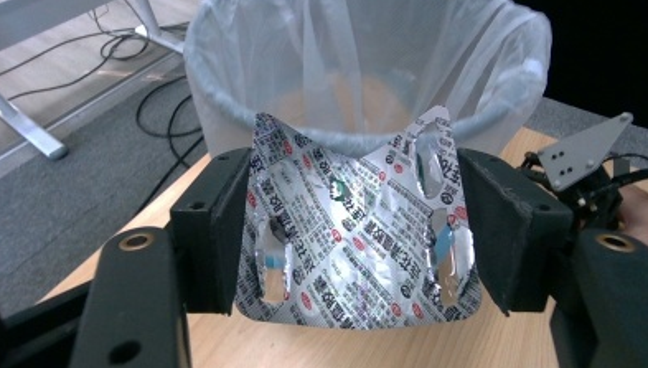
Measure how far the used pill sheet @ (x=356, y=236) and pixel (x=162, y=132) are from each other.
About 153.4 cm.
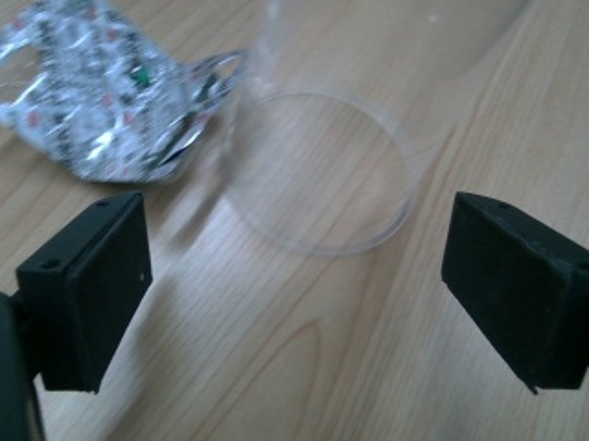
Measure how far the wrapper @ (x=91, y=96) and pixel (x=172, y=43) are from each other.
About 4.5 cm.
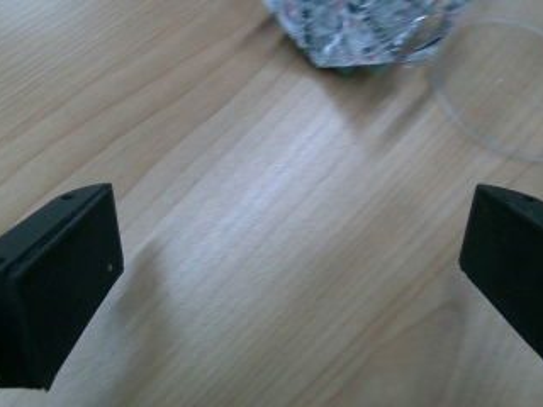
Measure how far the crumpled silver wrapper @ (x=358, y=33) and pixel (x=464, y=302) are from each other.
About 10.1 cm.
